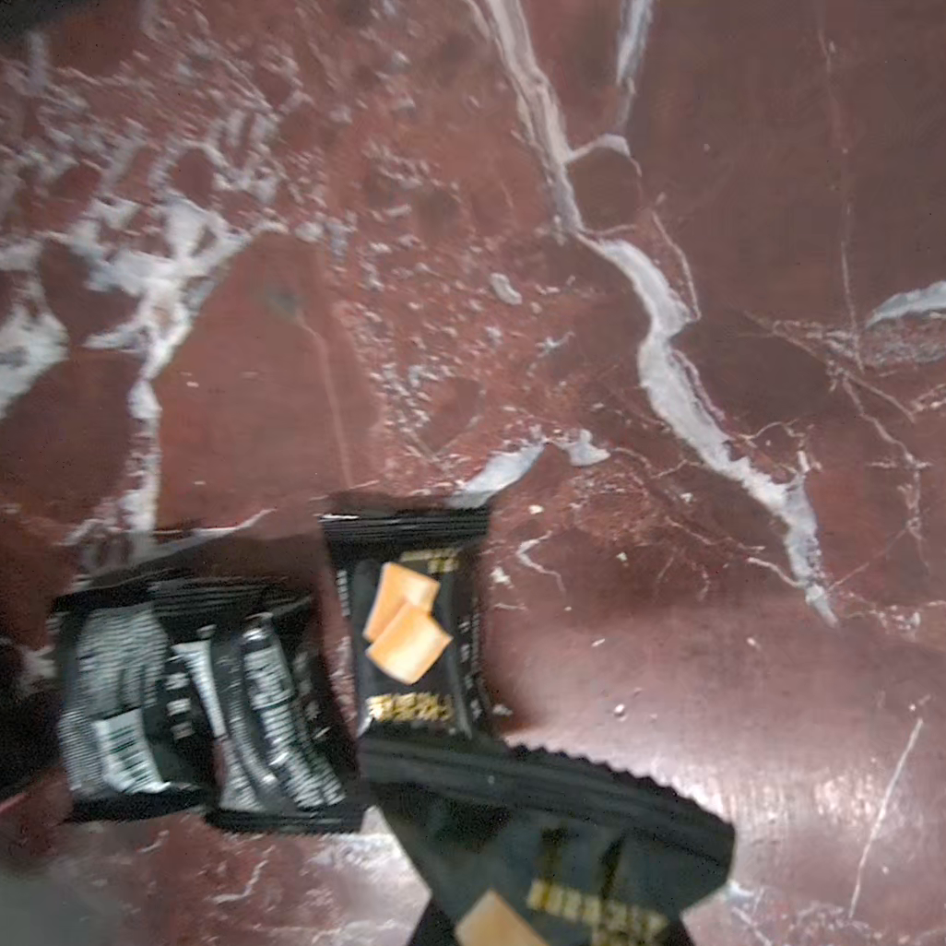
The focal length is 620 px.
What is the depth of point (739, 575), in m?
0.17
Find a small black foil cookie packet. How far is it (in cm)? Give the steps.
Location: (213, 697)
Edges: (208, 579), (208, 821)
Size in the image = 821 - 579 = 242 px
Physical size ≈ 7.3 cm
Depth = focal length × physical size / size in the image = 620 × 7.3 / 242 = 18.7 cm
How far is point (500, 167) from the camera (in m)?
0.17
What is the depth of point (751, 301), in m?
0.16
